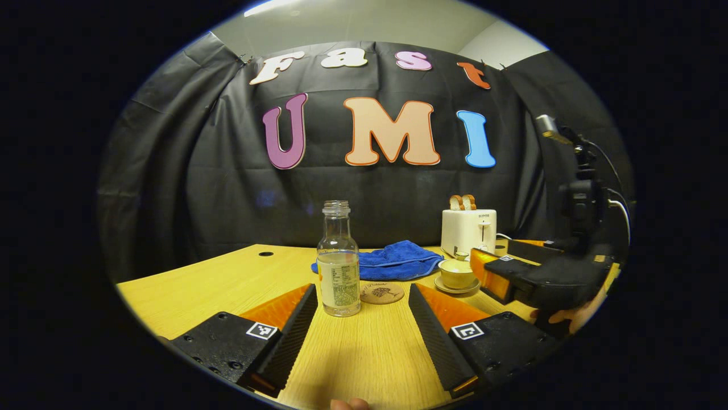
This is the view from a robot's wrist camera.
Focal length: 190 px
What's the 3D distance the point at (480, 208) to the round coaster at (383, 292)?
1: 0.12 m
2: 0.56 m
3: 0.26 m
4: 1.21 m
2
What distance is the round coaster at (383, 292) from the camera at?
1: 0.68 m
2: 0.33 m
2
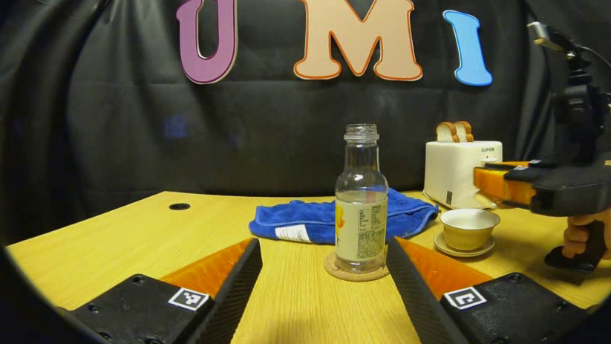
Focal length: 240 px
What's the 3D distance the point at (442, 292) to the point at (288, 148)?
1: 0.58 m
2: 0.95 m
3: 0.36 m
1
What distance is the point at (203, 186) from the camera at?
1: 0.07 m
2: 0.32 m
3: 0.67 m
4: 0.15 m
3
